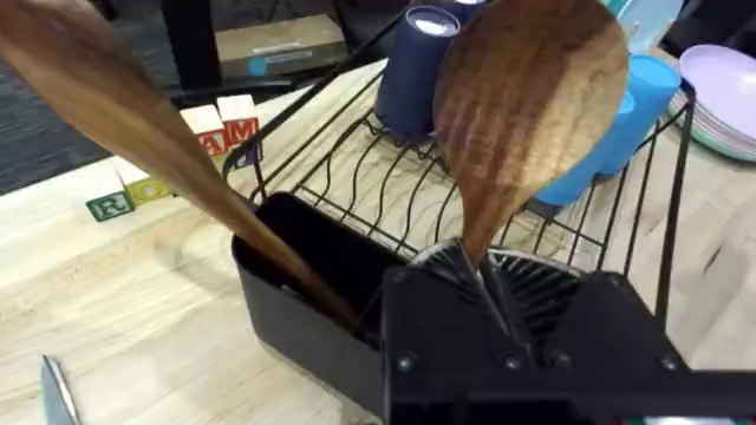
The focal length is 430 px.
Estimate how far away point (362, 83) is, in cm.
51.5
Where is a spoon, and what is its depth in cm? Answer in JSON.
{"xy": [533, 106], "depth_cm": 17.5}
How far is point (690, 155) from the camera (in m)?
0.535
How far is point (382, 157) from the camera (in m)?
0.444
